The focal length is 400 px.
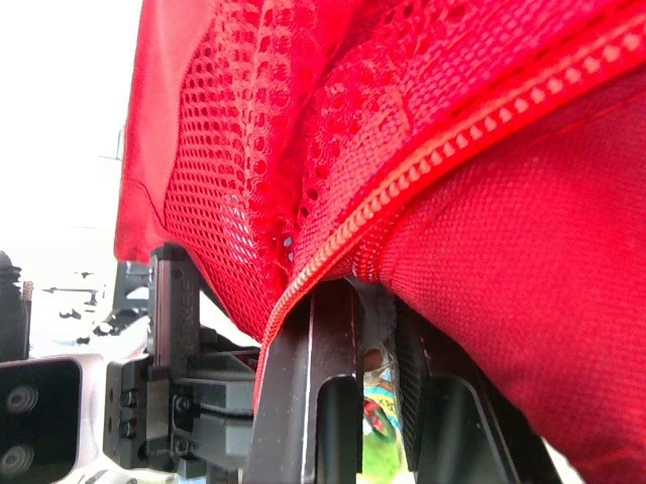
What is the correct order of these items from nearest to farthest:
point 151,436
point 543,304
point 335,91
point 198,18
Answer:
point 543,304 < point 335,91 < point 198,18 < point 151,436

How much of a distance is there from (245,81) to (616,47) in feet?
0.23

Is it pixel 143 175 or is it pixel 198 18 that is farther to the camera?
pixel 143 175

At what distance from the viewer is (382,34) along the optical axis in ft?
0.23

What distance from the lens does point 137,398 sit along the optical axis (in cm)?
14.1

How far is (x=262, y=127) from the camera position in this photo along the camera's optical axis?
8.9cm

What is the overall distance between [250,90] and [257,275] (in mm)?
47

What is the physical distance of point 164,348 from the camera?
151mm

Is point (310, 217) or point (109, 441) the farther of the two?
point (109, 441)

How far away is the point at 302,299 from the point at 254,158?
0.04 m

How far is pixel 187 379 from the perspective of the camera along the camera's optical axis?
14.6cm

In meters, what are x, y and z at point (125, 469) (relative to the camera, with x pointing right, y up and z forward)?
(-0.070, -0.080, 0.138)

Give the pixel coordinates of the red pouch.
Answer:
(405, 151)

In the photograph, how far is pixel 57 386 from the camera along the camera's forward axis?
13.9 cm

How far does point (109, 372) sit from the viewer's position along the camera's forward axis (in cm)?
14.8

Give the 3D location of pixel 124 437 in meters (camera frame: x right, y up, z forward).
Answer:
(-0.071, -0.069, 0.140)

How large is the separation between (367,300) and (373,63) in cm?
4.3

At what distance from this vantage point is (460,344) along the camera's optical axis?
0.202 feet
